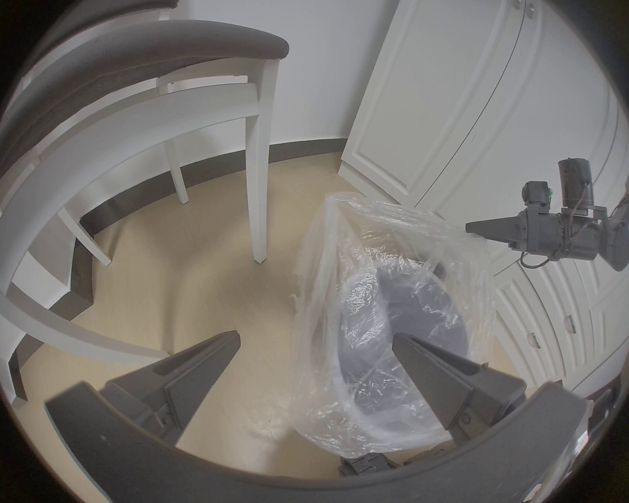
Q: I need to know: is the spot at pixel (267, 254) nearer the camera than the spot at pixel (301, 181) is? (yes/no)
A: Yes
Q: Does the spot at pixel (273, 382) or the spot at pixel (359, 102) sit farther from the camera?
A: The spot at pixel (359, 102), by depth.
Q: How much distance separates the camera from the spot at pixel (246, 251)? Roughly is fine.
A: 45cm from the camera.
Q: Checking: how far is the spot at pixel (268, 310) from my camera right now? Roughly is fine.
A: The camera is 38cm from the spot at pixel (268, 310).
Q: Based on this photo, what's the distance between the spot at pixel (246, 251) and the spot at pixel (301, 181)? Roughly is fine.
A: About 42cm, straight-line.
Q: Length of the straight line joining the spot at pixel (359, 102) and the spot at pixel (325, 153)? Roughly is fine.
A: Somewhere around 37cm.
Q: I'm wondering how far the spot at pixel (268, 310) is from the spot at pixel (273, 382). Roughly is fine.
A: About 16cm, straight-line.
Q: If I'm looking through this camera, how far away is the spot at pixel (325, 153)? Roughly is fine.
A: Somewhere near 93cm.
